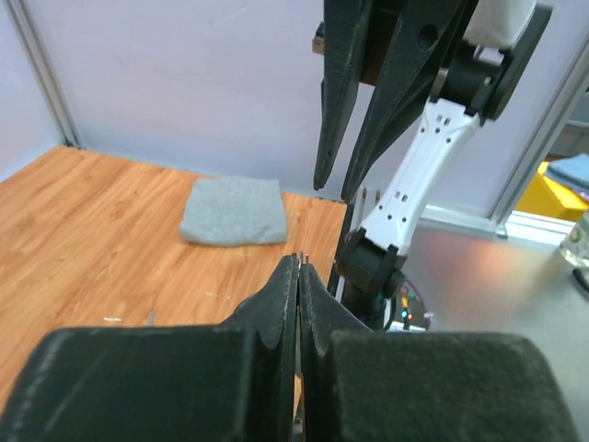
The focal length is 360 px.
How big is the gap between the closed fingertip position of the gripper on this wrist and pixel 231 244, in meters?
0.51

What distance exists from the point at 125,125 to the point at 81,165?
134 millimetres

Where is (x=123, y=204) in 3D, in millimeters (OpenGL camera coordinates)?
(-353, 39, -715)

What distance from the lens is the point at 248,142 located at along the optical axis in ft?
2.61

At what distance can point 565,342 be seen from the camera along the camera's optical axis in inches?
21.78

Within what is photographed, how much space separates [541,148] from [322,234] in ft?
1.39

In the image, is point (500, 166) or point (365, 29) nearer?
point (365, 29)

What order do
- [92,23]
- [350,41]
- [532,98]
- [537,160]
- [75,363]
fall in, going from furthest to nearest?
[92,23], [537,160], [532,98], [350,41], [75,363]

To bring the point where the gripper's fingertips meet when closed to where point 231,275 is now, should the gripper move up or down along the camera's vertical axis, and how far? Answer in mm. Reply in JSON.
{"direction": "down", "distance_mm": 68}

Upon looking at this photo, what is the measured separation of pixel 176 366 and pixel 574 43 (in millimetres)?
726

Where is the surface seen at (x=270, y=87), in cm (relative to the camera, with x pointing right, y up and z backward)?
(-5.9, 26.8, -70.4)

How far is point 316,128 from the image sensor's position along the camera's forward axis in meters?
0.74

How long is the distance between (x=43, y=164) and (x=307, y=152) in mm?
590

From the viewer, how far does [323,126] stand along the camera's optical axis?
17.2 cm

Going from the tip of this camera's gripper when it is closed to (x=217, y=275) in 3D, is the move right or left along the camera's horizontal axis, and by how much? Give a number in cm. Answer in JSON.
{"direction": "left", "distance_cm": 13.7}

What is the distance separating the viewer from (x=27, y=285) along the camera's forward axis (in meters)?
0.56

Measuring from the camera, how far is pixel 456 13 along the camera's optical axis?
151mm

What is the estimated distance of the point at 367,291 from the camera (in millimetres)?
468

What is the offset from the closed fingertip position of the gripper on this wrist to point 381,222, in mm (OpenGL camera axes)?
(105, 21, -311)

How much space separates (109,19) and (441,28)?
2.500 ft

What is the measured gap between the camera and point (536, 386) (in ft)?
0.10

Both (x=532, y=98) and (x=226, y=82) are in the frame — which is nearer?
(x=532, y=98)

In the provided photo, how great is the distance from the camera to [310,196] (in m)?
0.84

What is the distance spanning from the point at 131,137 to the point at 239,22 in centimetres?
40.1

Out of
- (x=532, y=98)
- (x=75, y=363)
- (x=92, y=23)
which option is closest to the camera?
(x=75, y=363)

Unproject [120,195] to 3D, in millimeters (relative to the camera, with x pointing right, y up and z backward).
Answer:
(-370, 59, -734)
